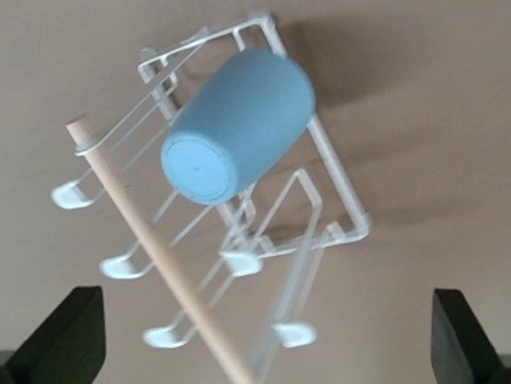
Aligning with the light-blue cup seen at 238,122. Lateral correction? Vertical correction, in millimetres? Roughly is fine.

left: 29 millimetres, up: 40 millimetres

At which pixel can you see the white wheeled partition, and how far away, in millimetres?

no white wheeled partition in this image

